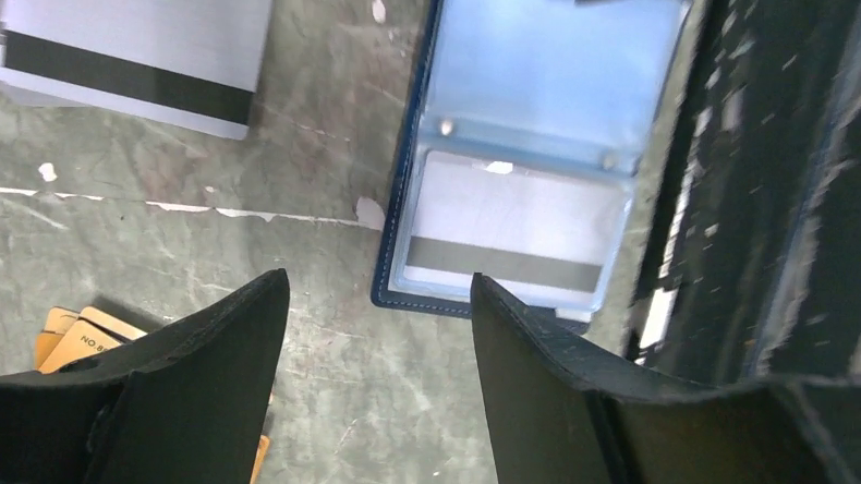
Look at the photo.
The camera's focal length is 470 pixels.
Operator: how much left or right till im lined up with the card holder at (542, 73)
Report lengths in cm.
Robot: Something like 6.2cm right.
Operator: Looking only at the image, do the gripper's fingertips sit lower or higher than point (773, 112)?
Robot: The gripper's fingertips are lower in the image.
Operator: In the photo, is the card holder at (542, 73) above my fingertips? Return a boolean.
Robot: True.
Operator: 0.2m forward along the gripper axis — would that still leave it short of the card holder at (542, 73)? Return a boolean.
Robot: false
